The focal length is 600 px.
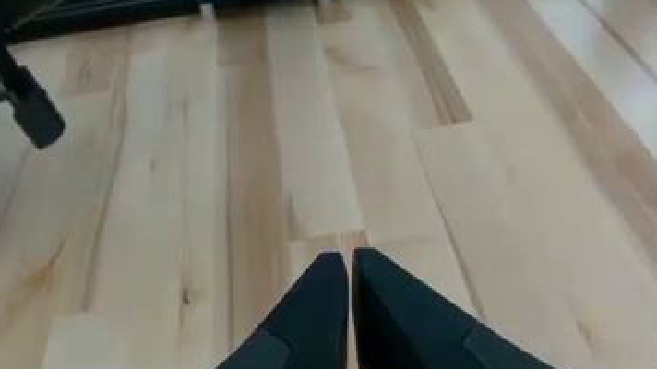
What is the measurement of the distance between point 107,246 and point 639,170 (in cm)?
31.4

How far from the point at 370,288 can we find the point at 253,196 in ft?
0.93

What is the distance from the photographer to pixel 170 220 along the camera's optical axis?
359 millimetres

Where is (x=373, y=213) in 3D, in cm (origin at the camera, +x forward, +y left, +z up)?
(35.1, -2.5, -1.6)

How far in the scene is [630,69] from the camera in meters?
0.43

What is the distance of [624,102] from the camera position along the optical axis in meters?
0.40

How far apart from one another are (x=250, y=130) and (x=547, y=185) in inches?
7.67

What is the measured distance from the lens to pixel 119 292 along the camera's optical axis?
12.72 inches

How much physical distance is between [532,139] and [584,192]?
52 mm

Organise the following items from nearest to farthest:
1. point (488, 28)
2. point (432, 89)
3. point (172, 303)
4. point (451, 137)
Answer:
point (172, 303) < point (451, 137) < point (432, 89) < point (488, 28)

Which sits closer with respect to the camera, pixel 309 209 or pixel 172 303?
pixel 172 303

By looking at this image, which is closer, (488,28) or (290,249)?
(290,249)

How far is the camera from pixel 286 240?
0.34m

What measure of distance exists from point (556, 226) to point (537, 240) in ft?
0.05

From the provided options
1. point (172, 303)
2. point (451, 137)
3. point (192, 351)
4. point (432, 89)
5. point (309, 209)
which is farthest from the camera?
point (432, 89)

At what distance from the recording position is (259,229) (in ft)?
1.14

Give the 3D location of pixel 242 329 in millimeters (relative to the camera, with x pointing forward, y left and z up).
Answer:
(300, 44, -73)

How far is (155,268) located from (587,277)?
0.748 ft

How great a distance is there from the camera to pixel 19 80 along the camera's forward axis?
32.5 cm

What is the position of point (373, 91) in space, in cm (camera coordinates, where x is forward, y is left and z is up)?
(43.5, -3.2, 6.8)

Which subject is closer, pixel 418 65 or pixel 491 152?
pixel 491 152

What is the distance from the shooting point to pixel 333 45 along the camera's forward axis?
1.596ft

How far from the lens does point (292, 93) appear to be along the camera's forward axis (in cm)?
44.2
